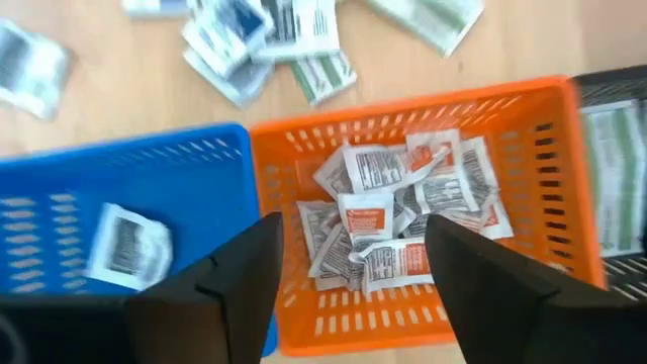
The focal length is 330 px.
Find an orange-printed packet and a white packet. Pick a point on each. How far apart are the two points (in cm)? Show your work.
Orange-printed packet: at (394, 258), depth ≈ 19.6 cm
White packet: at (131, 257), depth ≈ 21.4 cm
Difference across the image ≈ 16.8 cm
Depth difference = 21.4 - 19.6 = 1.8 cm
Distance = √(difference across the image² + depth difference²) = √(16.8² + 1.8²) = 16.9 cm
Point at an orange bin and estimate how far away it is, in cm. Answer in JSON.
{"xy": [522, 112], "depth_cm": 17.0}
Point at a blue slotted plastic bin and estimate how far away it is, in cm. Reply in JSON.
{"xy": [176, 175], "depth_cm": 21.5}
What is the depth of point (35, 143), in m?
0.225
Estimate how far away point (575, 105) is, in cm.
14.4
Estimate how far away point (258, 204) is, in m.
0.155
